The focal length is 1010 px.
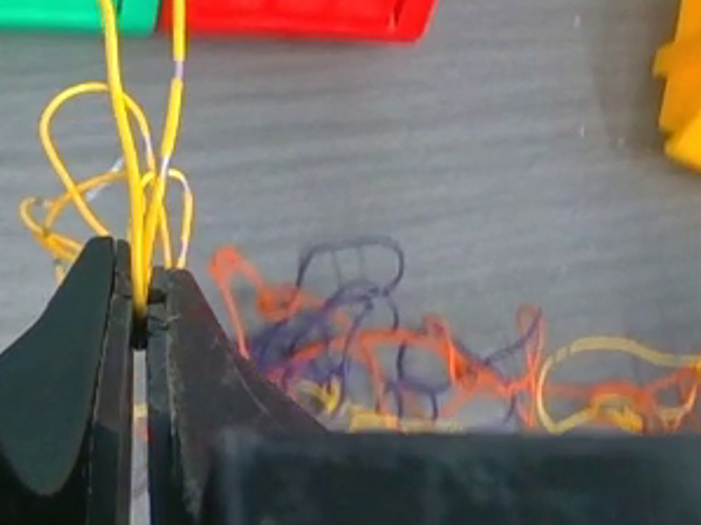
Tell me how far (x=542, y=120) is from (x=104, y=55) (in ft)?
0.702

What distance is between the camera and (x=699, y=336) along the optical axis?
0.519 metres

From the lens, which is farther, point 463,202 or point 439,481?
point 463,202

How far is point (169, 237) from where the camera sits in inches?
16.46

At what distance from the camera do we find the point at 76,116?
16.21 inches

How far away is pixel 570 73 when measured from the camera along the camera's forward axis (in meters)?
0.517

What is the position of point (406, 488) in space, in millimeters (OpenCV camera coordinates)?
(2, 7, 35)

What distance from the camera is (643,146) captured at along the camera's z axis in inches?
20.71

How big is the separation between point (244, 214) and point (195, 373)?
34.3 centimetres

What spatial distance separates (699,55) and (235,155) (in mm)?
228

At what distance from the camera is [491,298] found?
1.566ft

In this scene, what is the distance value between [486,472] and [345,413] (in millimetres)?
406

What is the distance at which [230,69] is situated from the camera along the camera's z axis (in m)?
0.445

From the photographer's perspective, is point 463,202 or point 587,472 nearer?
point 587,472

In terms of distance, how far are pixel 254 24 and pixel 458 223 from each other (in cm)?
13.3

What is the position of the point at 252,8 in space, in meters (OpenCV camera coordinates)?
(-0.041, -0.105, 0.413)

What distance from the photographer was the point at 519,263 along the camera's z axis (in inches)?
19.15

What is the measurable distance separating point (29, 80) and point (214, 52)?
0.277ft

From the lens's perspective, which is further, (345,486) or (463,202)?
(463,202)

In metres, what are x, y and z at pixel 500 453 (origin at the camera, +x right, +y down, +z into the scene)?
(0.005, 0.006, 0.037)

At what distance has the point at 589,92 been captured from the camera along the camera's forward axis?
520 mm
